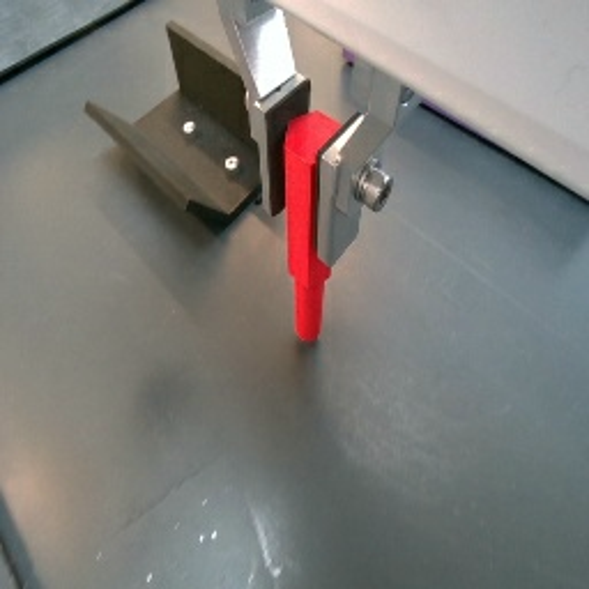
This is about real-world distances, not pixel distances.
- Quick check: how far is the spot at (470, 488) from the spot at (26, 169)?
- 35.2 centimeters.
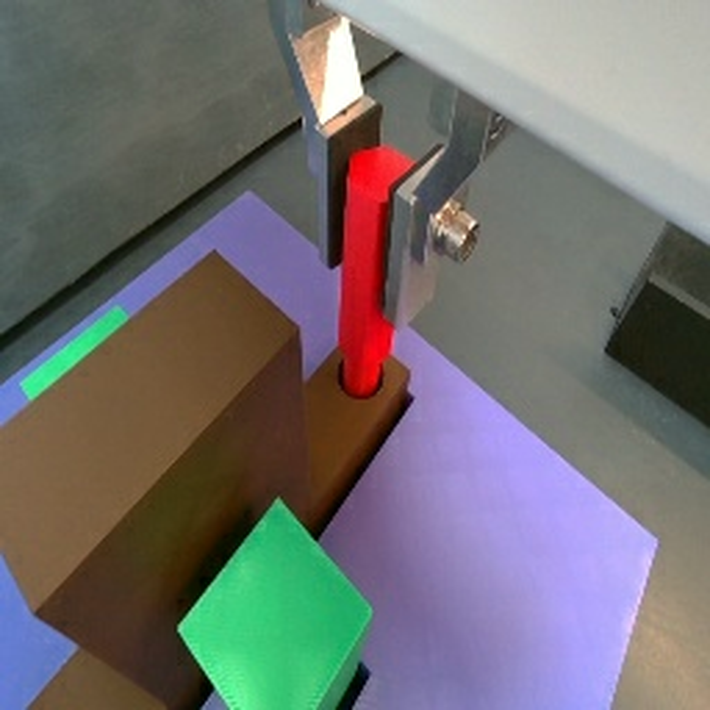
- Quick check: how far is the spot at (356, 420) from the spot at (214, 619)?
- 8.8 centimeters.
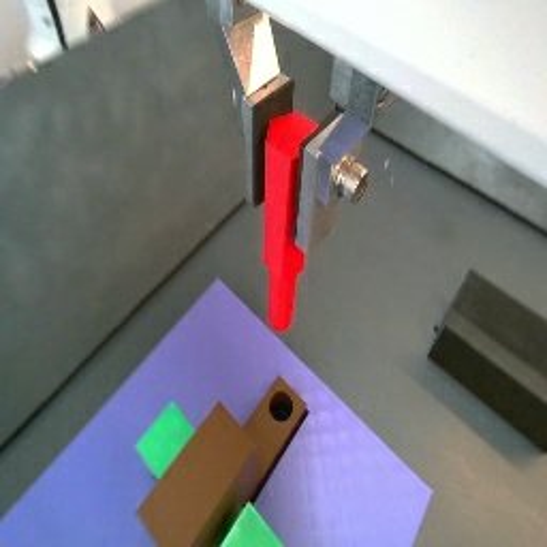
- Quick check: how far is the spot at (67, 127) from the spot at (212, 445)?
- 29.7 centimeters.
